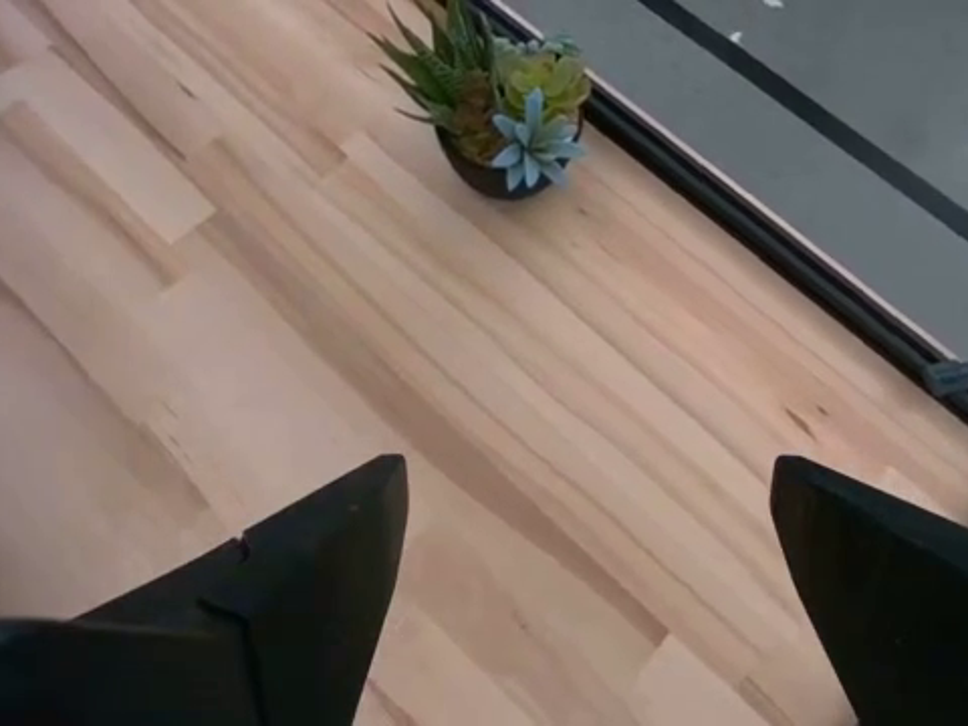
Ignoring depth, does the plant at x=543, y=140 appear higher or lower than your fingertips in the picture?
Higher

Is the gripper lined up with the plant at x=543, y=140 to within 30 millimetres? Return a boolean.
False

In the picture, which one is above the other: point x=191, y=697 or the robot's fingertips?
The robot's fingertips

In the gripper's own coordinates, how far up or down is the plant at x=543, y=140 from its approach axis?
46 millimetres up

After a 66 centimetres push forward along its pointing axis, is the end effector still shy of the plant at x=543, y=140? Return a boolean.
False

